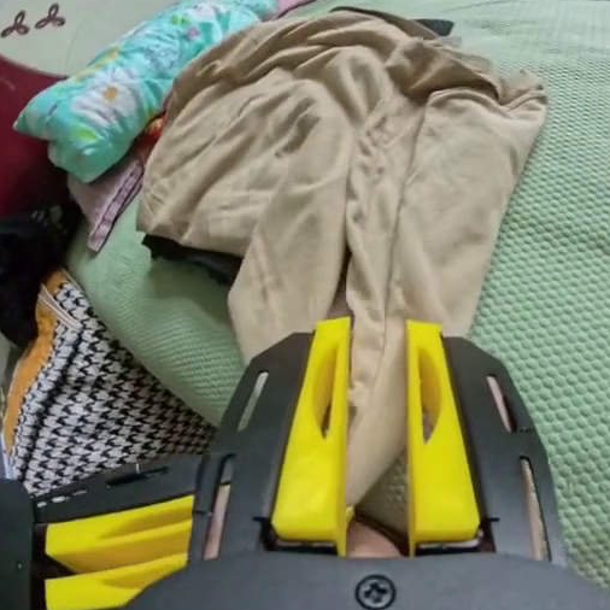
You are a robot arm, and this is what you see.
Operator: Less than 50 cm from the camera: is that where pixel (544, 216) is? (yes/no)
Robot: Yes.
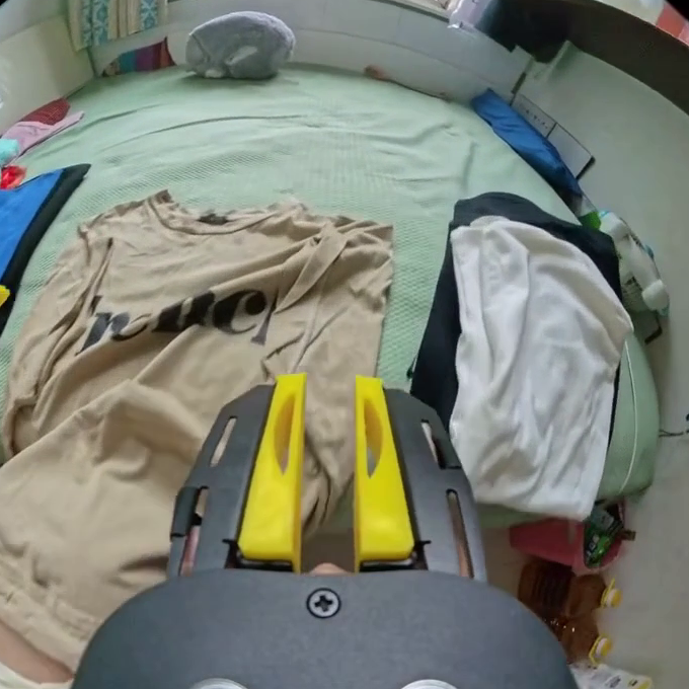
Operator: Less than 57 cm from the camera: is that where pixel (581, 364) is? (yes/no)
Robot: Yes.
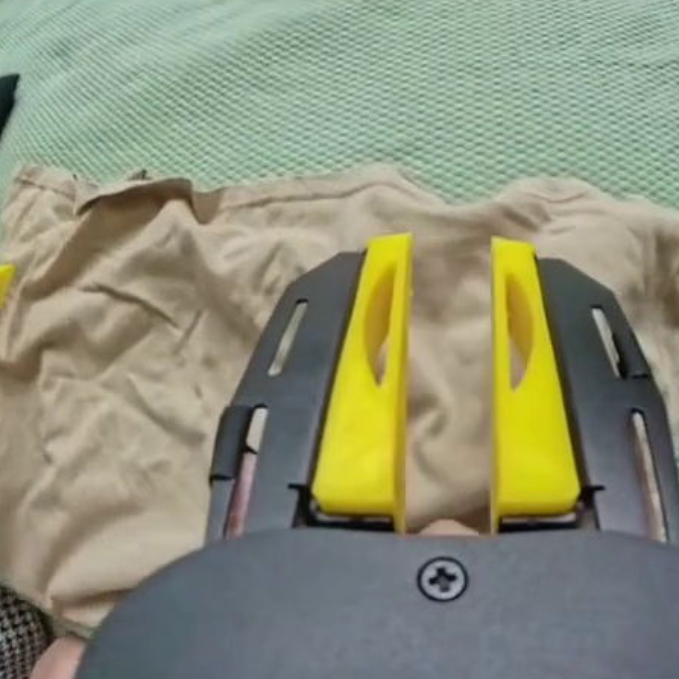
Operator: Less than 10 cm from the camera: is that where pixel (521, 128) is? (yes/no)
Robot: No.
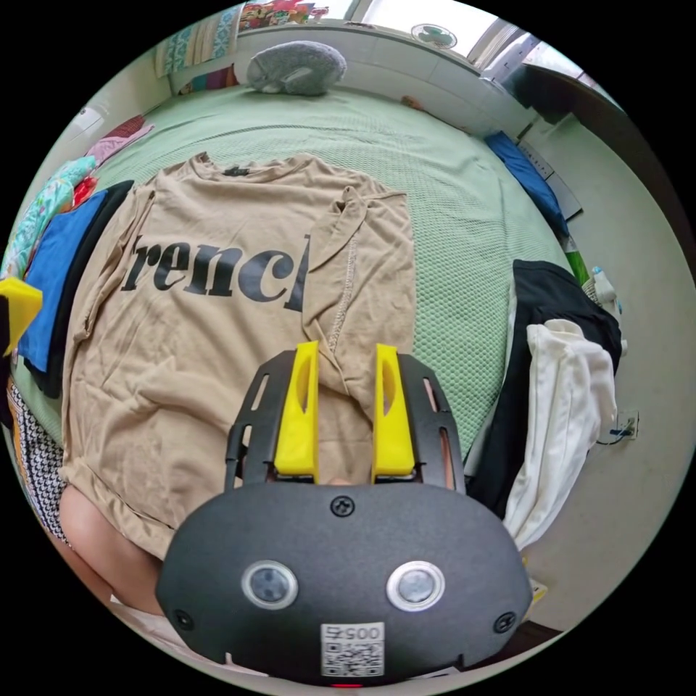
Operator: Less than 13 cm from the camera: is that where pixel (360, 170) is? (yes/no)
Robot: No.
